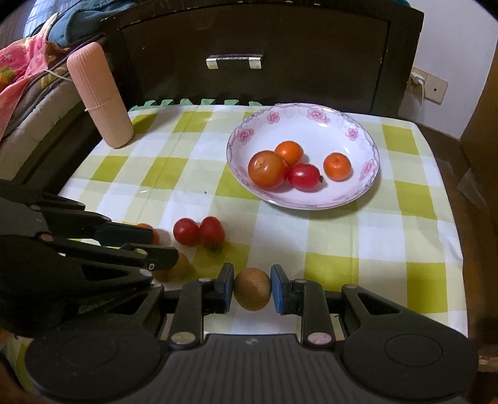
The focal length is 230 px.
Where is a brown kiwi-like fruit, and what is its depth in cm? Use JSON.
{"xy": [252, 289], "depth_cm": 13.0}
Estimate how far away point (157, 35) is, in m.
0.287
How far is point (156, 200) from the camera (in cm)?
27.6
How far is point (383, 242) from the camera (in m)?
0.217
